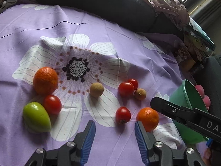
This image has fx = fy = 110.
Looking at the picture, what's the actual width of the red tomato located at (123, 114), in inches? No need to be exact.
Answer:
1in
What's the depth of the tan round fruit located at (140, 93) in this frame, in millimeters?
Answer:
232mm
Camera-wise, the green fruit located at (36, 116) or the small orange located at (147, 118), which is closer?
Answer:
The green fruit
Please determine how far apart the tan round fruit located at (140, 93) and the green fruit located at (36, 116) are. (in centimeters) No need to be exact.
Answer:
20cm
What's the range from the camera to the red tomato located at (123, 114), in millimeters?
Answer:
178mm
